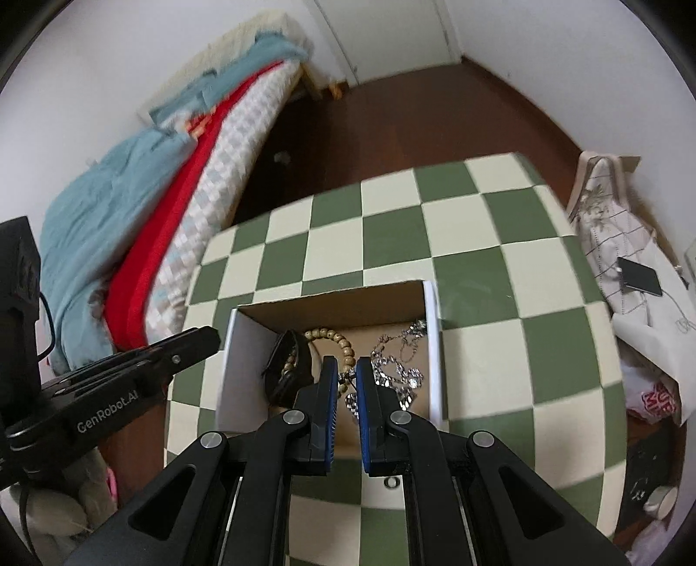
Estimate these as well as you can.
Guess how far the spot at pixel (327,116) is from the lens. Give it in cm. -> 150.4 cm
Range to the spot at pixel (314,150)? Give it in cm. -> 132.0 cm
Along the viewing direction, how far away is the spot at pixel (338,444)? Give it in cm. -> 22.0 cm
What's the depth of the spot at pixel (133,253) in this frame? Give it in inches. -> 19.9 in
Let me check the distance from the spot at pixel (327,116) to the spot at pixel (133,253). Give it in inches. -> 60.5 in
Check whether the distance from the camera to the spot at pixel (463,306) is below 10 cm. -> no
